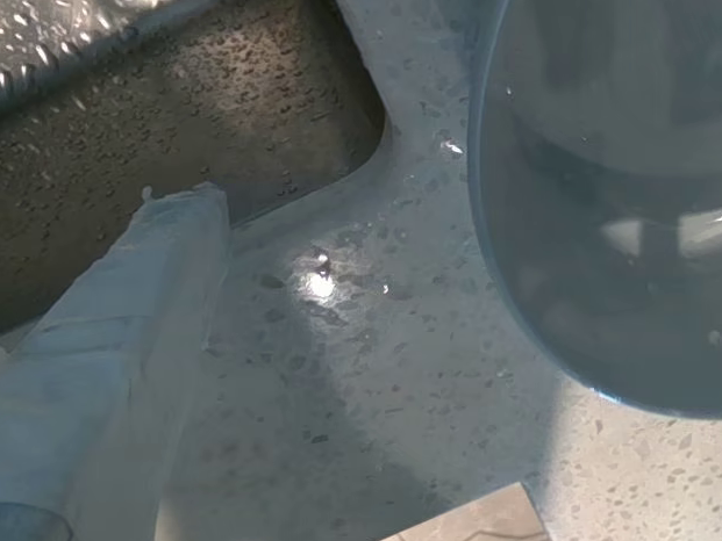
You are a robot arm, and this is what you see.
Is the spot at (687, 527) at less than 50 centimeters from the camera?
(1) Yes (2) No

1

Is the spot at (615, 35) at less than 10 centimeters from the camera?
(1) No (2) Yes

1

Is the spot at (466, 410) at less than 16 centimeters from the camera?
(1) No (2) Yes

1

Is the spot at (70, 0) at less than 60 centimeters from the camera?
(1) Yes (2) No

1

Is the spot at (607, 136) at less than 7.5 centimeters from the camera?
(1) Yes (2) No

2

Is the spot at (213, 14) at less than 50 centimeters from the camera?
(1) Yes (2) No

1

